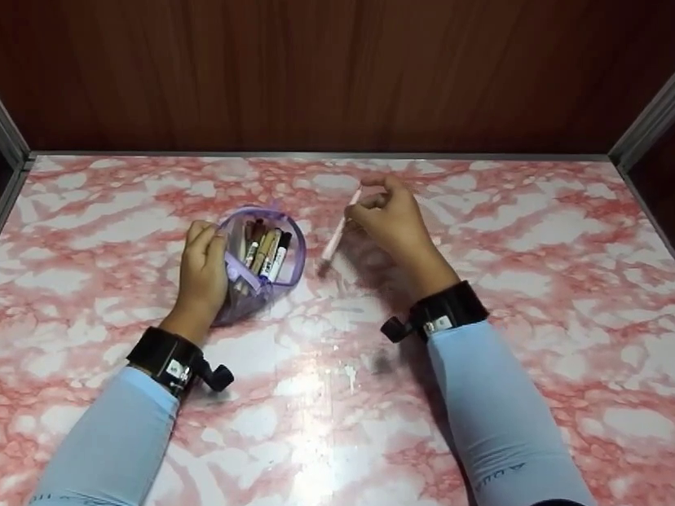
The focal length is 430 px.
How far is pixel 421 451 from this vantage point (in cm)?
54.8

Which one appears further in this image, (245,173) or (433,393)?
(245,173)

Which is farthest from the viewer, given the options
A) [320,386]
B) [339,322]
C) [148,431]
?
[339,322]

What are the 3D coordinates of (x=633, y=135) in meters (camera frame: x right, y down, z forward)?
(0.552, -0.224, 0.908)

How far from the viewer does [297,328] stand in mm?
617

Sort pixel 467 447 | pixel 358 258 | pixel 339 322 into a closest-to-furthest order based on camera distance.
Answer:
pixel 467 447 → pixel 339 322 → pixel 358 258

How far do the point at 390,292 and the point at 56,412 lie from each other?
492 millimetres

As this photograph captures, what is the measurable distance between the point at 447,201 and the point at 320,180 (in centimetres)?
22.8

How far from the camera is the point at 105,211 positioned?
0.69 meters

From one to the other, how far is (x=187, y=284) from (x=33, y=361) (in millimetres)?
240

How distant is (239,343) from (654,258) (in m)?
0.68

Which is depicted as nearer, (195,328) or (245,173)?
(195,328)

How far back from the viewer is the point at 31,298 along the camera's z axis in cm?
58.2

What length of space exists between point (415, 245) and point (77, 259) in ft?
1.69

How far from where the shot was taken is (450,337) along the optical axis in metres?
0.54

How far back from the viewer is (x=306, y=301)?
2.112 feet

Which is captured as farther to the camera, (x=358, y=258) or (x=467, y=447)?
(x=358, y=258)

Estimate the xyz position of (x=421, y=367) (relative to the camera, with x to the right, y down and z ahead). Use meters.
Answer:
(0.112, 0.156, 0.609)

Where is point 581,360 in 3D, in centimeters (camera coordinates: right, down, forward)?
(33.0, 14.7, 65.1)

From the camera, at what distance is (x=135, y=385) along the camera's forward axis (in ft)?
1.54

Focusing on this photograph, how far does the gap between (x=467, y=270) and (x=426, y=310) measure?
208 mm

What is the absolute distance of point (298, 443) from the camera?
20.86 inches

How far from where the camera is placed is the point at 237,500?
48.5 centimetres
